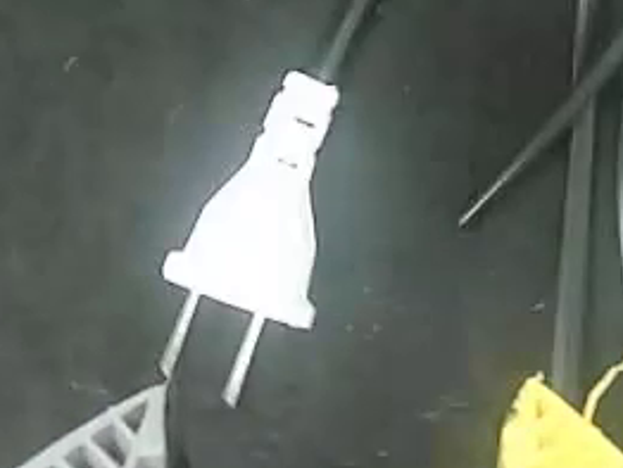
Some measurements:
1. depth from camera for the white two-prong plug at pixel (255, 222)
around 178 millimetres
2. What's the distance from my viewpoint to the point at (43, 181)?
around 178 millimetres
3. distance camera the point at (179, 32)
around 171 millimetres
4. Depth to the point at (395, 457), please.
around 189 millimetres
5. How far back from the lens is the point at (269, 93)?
around 173 millimetres
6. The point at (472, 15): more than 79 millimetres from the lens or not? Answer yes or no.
yes
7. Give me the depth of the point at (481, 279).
around 180 millimetres
